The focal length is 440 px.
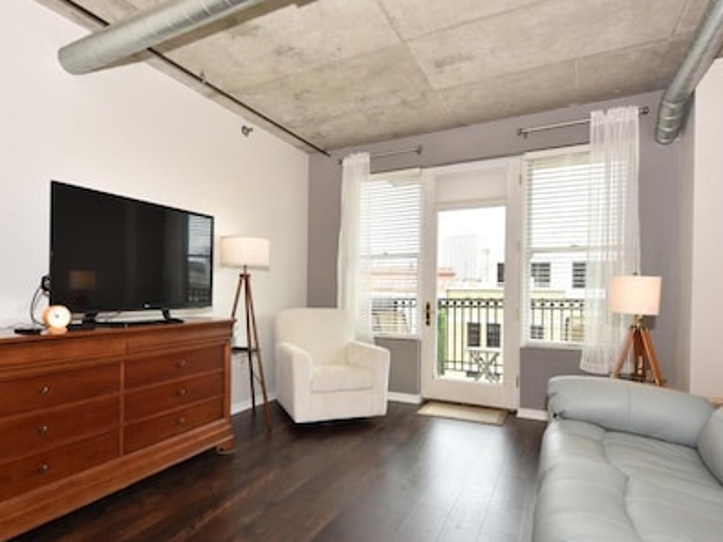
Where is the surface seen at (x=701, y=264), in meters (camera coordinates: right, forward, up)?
(2.26, 3.13, 0.03)

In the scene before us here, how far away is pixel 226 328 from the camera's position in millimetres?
2929

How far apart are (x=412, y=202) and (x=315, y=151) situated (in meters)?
1.25

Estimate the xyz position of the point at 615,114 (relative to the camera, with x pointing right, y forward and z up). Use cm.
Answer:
(198, 370, 122)

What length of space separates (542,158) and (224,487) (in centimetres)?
364

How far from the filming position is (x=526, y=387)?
4009 millimetres

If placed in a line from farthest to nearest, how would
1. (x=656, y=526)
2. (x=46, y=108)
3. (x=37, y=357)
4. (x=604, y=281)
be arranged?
(x=604, y=281) → (x=46, y=108) → (x=37, y=357) → (x=656, y=526)

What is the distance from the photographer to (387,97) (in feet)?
11.9

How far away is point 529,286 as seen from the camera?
13.3 feet

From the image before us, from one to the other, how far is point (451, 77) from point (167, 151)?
2.15 metres

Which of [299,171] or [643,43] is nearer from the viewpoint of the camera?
[643,43]

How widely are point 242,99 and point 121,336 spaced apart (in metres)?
2.24

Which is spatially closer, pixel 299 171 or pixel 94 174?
pixel 94 174

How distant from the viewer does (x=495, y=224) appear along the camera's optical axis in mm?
4259

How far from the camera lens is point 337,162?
194 inches

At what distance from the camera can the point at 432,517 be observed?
2.16 meters

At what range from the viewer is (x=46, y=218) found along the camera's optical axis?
241 cm

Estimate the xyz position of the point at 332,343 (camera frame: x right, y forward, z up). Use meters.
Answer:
(-0.30, 4.11, -0.70)

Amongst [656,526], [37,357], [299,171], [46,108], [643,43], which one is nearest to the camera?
[656,526]

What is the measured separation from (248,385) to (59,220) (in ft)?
7.39

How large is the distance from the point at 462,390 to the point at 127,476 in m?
3.05

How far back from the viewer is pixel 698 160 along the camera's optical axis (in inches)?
124

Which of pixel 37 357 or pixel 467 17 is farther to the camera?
pixel 467 17
